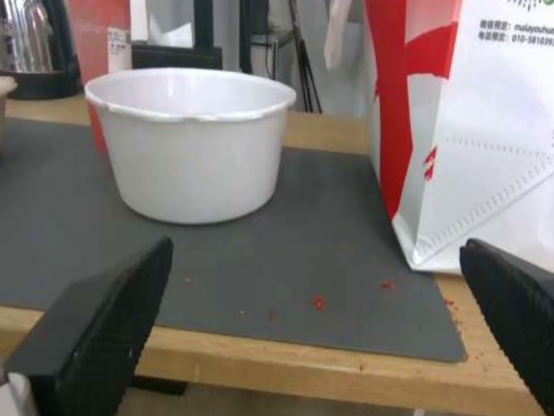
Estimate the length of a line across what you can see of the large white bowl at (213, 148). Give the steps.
Actual span ≈ 18.2 cm
Opposite edges: (105, 140), (281, 153)
Apparent span = sqrt((281 - 105)^2 + (153 - 140)^2) = 176 px
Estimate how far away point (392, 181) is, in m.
0.341
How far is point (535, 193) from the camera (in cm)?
28.5
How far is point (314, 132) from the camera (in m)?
0.719
